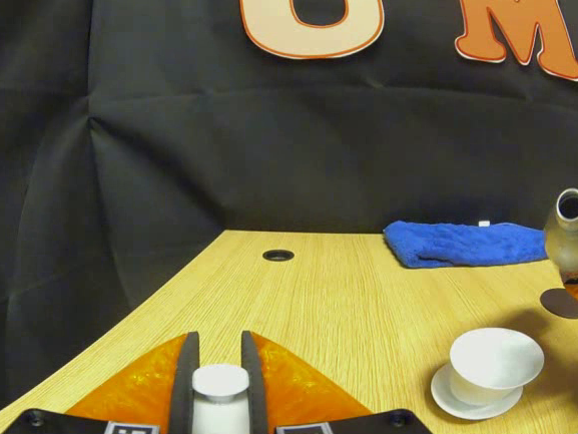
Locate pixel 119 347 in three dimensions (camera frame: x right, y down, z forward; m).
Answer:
(-0.158, 0.150, 0.259)

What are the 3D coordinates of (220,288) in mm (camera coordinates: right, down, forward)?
(-93, 115, 433)

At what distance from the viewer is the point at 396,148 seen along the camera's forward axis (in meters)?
0.584

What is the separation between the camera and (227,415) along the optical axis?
0.273 ft

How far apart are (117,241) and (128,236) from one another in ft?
0.104

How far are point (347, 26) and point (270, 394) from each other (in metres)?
0.627

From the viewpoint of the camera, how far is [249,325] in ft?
1.109

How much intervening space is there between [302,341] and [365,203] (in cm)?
39.8

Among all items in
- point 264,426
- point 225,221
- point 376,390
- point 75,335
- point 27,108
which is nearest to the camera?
point 264,426

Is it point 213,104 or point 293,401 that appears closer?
point 293,401

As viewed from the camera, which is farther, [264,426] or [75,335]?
[75,335]

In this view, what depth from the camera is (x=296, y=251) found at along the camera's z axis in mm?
594

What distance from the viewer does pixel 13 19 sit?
0.269 meters

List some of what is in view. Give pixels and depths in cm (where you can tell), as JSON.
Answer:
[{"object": "dark round coaster", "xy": [563, 304]}, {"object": "blue cloth", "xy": [464, 244], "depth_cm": 51.8}, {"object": "wooden table", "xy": [334, 311], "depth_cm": 37.7}, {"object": "white teacup lid", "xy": [219, 420], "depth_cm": 8.0}, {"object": "open white teacup", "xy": [494, 360]}, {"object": "silver water bottle", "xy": [574, 234]}]

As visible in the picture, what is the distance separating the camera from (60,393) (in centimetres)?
17.2

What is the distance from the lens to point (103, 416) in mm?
65

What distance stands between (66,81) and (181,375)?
0.613 m

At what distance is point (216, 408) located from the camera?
86mm
